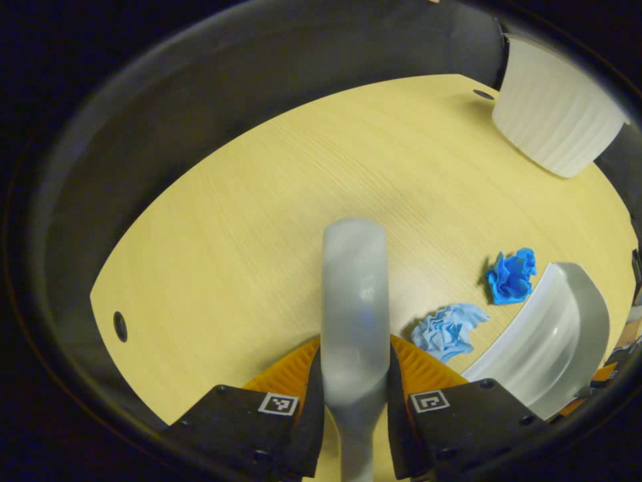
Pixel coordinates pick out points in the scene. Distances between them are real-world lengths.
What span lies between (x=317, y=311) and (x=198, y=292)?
0.441 feet

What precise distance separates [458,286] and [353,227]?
113 millimetres

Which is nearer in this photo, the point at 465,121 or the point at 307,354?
the point at 307,354

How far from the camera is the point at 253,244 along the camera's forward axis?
0.675ft

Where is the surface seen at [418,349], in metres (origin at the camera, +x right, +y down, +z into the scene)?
(0.057, 0.077, 0.106)

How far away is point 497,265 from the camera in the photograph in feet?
0.45

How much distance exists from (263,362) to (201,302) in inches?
3.76

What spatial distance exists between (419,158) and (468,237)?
0.12 metres

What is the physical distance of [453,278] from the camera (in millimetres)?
156

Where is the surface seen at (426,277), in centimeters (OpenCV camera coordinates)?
(8.8, 3.5, 16.2)

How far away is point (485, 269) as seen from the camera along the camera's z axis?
5.93 inches

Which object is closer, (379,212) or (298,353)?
(298,353)

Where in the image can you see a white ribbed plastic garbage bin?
[552, 121]

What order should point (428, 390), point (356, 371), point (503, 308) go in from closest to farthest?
point (428, 390)
point (356, 371)
point (503, 308)

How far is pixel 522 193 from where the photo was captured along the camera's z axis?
6.52 inches

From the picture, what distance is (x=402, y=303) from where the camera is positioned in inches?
6.20

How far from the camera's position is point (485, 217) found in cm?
16.8

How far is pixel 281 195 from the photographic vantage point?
221 mm

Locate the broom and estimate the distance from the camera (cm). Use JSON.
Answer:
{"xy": [355, 294], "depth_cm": 11.2}
